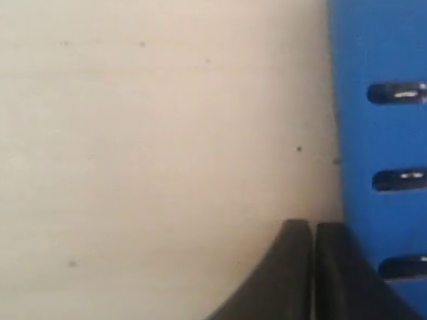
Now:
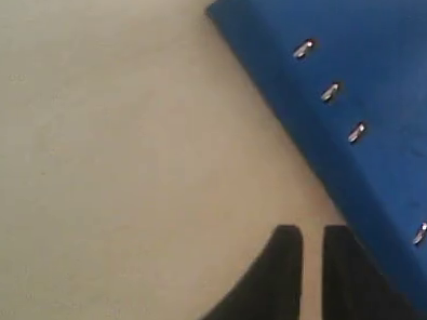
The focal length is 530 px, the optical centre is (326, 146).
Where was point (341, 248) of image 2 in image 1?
on the gripper
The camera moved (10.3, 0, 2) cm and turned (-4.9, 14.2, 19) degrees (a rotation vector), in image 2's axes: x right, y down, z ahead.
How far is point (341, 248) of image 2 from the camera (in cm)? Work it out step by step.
Same point in image 1: it moves with the camera, so can't triangulate
Depth by eye ≈ 10.3 cm
